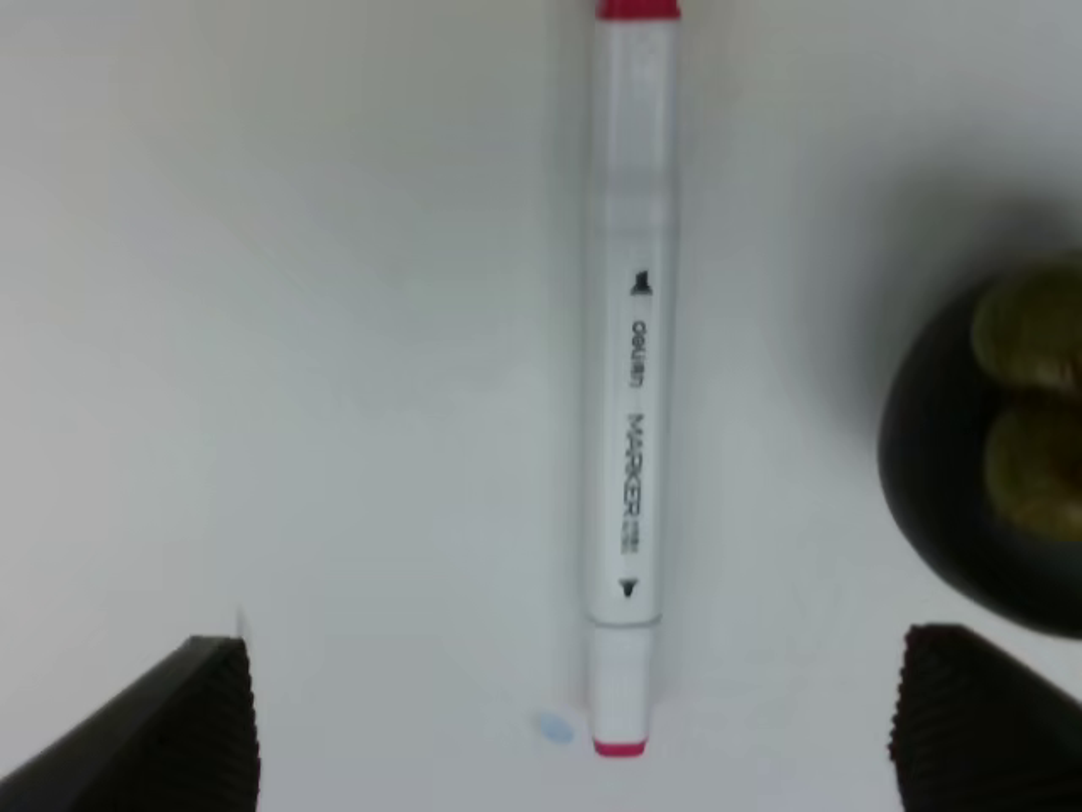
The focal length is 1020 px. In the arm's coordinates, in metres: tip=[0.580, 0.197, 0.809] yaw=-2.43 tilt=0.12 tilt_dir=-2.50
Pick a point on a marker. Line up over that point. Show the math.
Marker: at (628, 389)
Where the gripper would land: (520, 419)
Gap right in the image ≈ 0.018 m
Gap up in the image ≈ 0.010 m
Image right, in the arm's axes = (cos(yaw), sin(yaw)) = (cos(-2.43), sin(-2.43)) = (-0.757, -0.653)
Image up, in the arm's axes = (-sin(yaw), cos(yaw)) = (0.653, -0.757)
Move = gap right · image right + gap up · image up = 0.018 · (-0.757, -0.653) + 0.010 · (0.653, -0.757) = (-0.007, -0.019) m
Goal = tip + move = (0.580, 0.197) + (-0.007, -0.019) = (0.573, 0.178) m
Distance to move = √((-0.007)² + (-0.019)²) = 0.02025 m
Already lined up (within 0.02 m)? 0.02025 ≥ 0.02, so no
